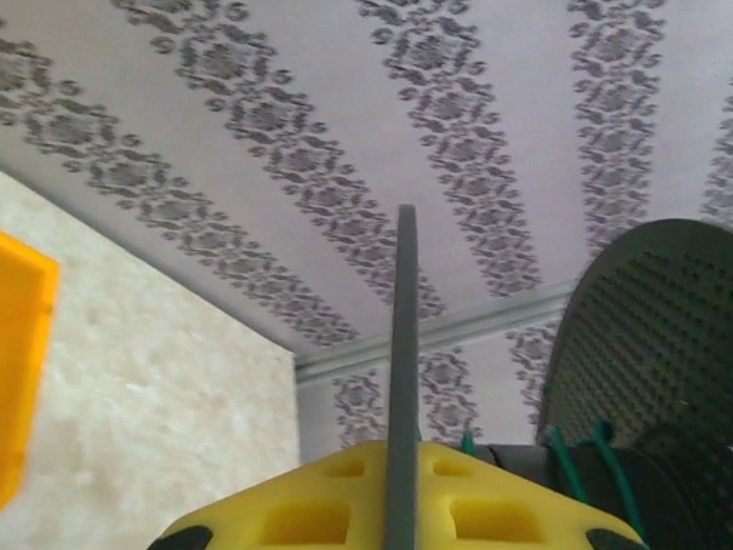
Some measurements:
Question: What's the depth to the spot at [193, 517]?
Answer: About 69 mm.

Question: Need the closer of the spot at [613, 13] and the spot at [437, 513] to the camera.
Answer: The spot at [437, 513].

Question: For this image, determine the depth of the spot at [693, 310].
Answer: About 128 mm.

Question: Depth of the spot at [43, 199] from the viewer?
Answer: About 475 mm.

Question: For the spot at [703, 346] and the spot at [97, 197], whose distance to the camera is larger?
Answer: The spot at [97, 197].

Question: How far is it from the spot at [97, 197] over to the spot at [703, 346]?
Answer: About 488 mm.

